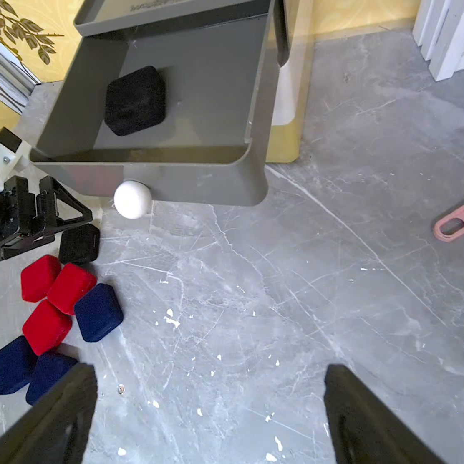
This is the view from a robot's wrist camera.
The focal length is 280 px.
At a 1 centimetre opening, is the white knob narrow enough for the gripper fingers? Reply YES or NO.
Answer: NO
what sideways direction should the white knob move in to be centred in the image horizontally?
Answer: right
